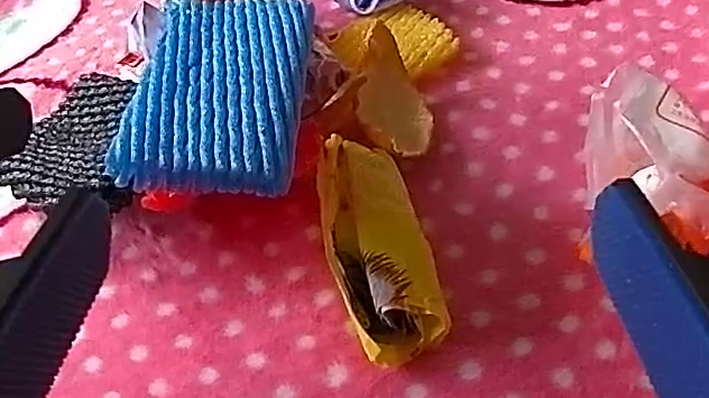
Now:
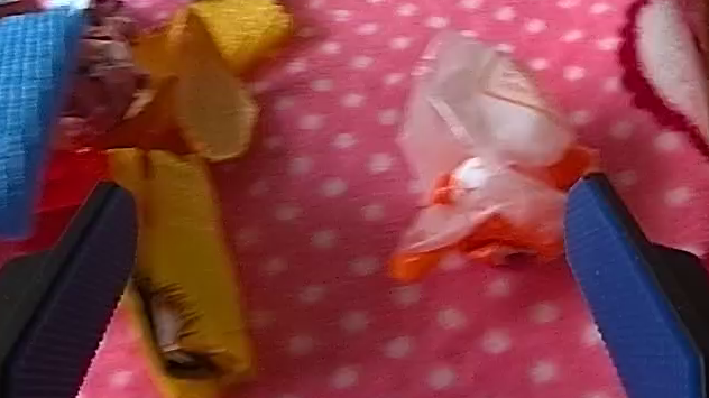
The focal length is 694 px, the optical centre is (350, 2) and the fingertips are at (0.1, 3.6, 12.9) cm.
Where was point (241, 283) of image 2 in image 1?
[435, 260]
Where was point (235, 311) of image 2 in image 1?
[435, 282]
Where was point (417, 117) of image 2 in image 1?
[598, 132]
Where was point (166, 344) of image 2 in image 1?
[380, 305]
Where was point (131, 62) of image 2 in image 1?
[334, 58]
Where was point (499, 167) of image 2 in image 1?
[671, 175]
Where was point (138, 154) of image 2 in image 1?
[337, 141]
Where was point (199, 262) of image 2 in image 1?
[404, 238]
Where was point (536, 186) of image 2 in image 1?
[700, 193]
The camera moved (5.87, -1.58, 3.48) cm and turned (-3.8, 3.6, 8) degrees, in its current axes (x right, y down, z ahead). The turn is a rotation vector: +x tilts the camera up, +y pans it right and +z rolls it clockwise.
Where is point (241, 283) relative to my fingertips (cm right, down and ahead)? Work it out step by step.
Match in image 1: (435, 260)
Lens distortion: too large to triangulate
Estimated depth ≈ 21.1 cm
Right of the camera ≈ -3.6 cm
Down from the camera ≈ 9.1 cm
From the fingertips = (right, down, depth) − fingertips = (-3.6, 9.1, 21.1) − (0.1, 3.6, 12.9) = (-3.7, 5.5, 8.2) cm
Between the fingers? no
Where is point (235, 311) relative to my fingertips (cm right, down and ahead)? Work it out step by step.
Match in image 1: (435, 282)
Lens distortion: too large to triangulate
Estimated depth ≈ 18.2 cm
Right of the camera ≈ -3.3 cm
Down from the camera ≈ 8.8 cm
From the fingertips = (right, down, depth) − fingertips = (-3.3, 8.8, 18.2) − (0.1, 3.6, 12.9) = (-3.4, 5.2, 5.3) cm
Between the fingers? no
